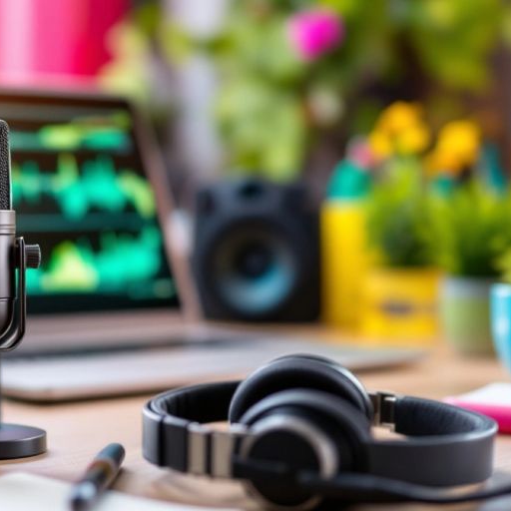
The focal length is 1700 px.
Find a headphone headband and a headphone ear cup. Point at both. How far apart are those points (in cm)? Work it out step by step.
Headphone headband: pixel (406, 458), depth ≈ 84.7 cm
Headphone ear cup: pixel (300, 379), depth ≈ 89.0 cm
Difference in the image plane ≈ 6.2 cm
Depth difference = 89.0 - 84.7 = 4.3 cm
Straight-line distance = √(difference in the image plane² + depth difference²) = √(6.2² + 4.3²) = 7.5 cm
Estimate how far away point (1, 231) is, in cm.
95.1
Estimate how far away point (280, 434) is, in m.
0.830
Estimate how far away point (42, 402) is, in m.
1.181
